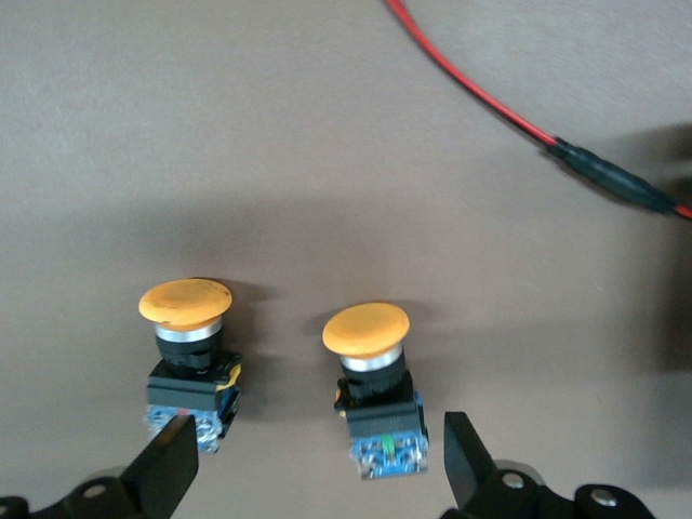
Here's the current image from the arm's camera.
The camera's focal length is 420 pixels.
required lateral move for the yellow-cap button at column 366, row 330 = right
Vertical direction from the tool axis to the yellow-cap button at column 366, row 330 in wrist view = up
